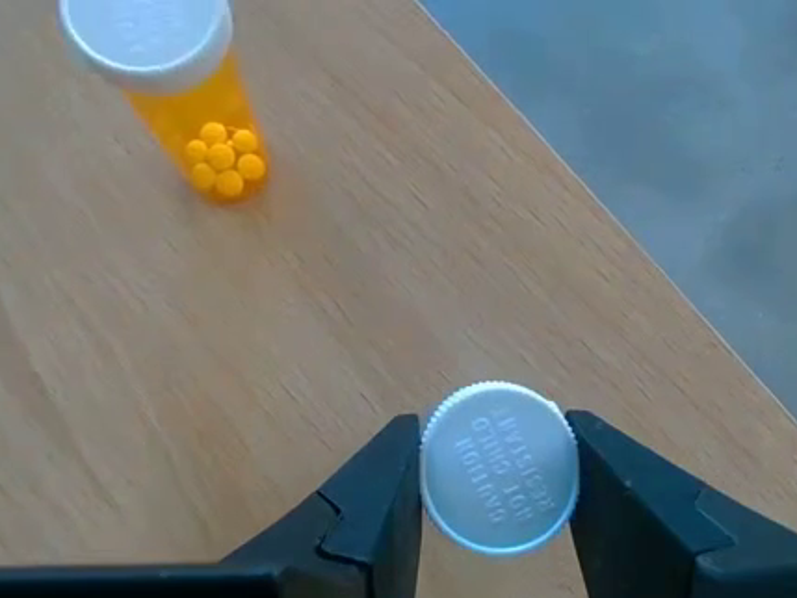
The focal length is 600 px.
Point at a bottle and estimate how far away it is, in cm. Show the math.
Pixel: (496, 467)
Endpoints: (499, 381), (499, 554)
Size in the image = 554 - 381 = 173 px
Physical size ≈ 2.7 cm
Depth = focal length × physical size / size in the image = 600 × 2.7 / 173 = 9.4 cm
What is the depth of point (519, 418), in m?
0.096
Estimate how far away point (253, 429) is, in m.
0.148
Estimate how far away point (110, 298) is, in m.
0.148
